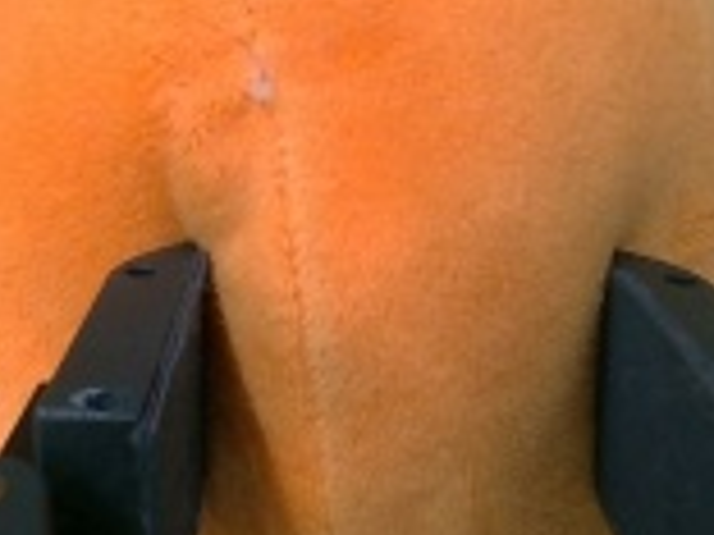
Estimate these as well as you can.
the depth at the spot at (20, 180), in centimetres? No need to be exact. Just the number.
9
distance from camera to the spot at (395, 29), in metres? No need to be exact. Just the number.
0.09
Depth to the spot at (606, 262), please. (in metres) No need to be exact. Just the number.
0.09
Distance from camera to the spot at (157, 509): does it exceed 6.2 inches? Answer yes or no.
No.
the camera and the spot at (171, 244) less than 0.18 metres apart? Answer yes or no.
Yes.
